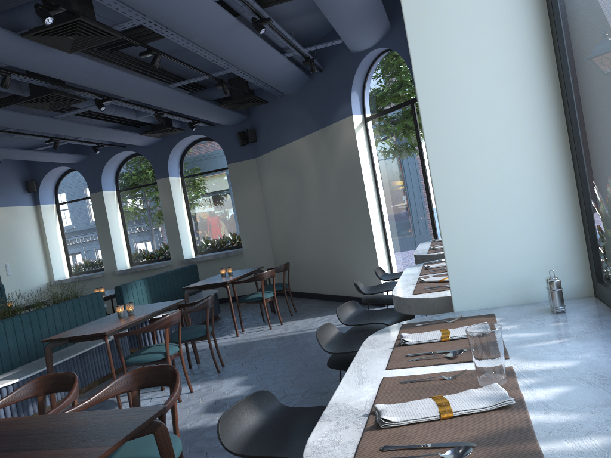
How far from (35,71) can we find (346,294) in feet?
16.7

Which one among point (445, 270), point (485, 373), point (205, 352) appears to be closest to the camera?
point (485, 373)

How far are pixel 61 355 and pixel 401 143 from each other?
4.67 m

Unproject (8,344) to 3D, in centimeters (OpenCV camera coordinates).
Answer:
(-294, 115, 524)

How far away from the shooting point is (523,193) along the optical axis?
188 cm

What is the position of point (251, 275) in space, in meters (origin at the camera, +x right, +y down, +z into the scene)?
(-1.06, 0.92, 10.35)

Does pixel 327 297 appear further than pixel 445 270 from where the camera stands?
Yes

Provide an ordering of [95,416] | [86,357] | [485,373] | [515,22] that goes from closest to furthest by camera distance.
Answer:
[485,373]
[515,22]
[95,416]
[86,357]

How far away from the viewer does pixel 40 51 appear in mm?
5021

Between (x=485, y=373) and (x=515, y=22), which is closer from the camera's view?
(x=485, y=373)

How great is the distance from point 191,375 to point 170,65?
4.45m

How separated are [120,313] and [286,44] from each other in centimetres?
360

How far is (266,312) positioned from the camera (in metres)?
7.18

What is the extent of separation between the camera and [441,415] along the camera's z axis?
1.06 metres

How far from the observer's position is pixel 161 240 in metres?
11.4

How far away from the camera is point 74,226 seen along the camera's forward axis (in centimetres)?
1194

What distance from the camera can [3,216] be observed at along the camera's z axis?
1068cm

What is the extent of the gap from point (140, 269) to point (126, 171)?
229 centimetres

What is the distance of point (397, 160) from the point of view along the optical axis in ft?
22.7

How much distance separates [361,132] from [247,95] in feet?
7.04

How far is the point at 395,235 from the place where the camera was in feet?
23.7

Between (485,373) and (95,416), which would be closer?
(485,373)

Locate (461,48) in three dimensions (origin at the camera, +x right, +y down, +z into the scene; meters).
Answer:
(0.56, -0.65, 1.90)
